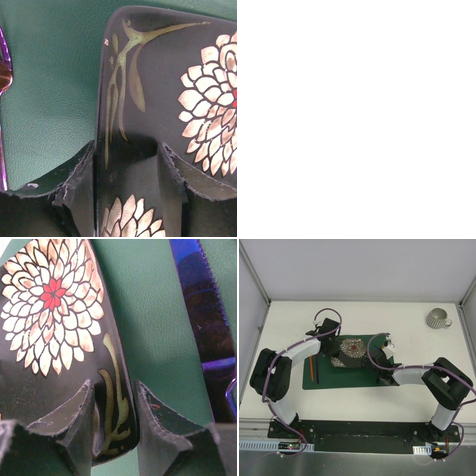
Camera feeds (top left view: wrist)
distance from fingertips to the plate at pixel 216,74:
8cm
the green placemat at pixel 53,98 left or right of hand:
left
